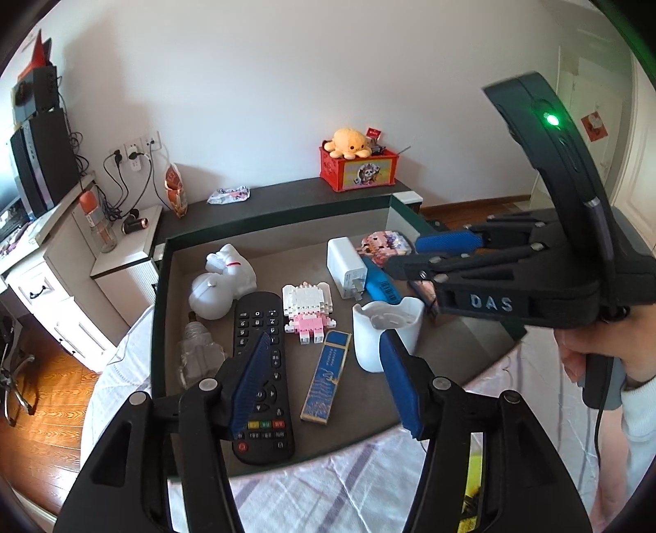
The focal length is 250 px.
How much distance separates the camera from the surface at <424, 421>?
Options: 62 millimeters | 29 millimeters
62 millimeters
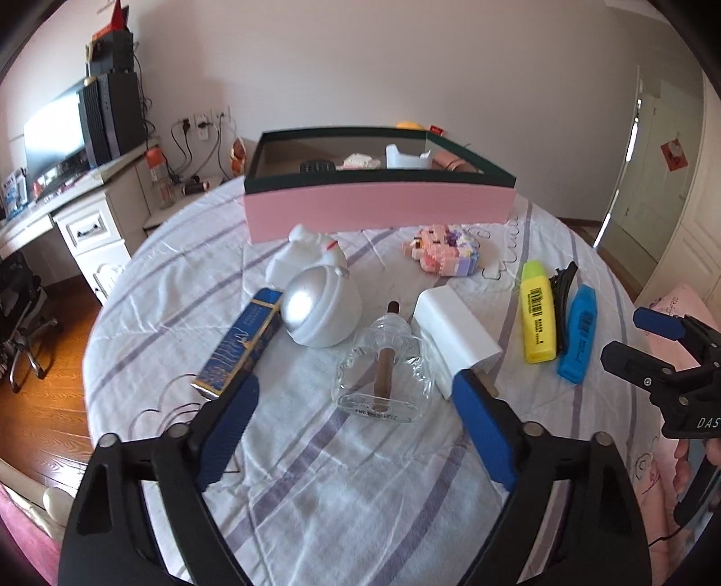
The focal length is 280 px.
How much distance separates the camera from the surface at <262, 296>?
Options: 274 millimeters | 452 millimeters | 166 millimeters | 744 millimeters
166 millimeters
